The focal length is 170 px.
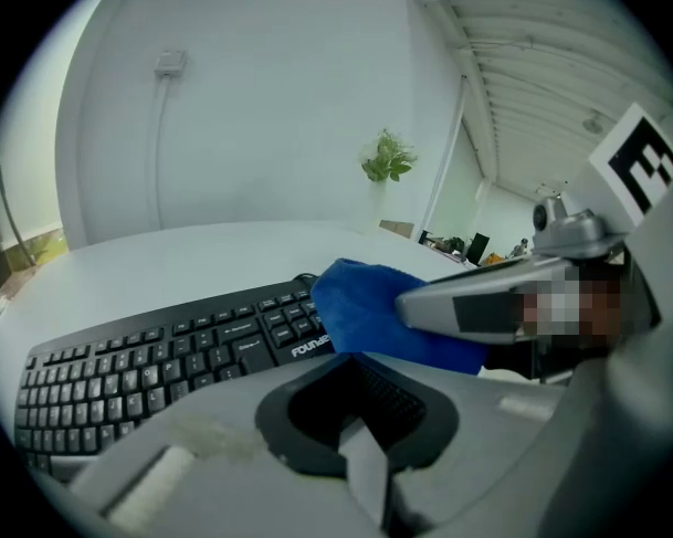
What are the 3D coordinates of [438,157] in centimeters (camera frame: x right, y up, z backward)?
(90.3, 101.3, -117.6)

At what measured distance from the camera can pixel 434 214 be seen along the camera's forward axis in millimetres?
1494

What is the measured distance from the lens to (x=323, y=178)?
688 millimetres

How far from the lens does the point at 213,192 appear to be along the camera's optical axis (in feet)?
1.544

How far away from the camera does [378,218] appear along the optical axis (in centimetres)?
50.9

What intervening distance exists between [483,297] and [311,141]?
2.473 feet

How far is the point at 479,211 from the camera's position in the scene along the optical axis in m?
3.548

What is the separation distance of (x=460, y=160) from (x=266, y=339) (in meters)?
2.950

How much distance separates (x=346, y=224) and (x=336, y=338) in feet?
1.842

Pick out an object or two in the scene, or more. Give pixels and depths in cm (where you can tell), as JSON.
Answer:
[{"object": "green plant", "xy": [384, 162], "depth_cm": 38.3}, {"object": "black keyboard", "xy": [156, 362]}, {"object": "blue cloth", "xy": [365, 303], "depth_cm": 11.3}]

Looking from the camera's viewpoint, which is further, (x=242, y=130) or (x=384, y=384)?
(x=242, y=130)

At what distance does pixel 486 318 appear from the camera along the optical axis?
2.26 inches

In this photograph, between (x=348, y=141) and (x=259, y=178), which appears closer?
(x=259, y=178)

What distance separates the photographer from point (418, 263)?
0.411 m

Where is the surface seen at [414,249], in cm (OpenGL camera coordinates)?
(26.3, 6.7, -52.2)

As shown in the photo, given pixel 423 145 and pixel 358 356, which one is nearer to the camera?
pixel 358 356

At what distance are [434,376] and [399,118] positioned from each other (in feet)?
3.930

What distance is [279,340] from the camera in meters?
0.125
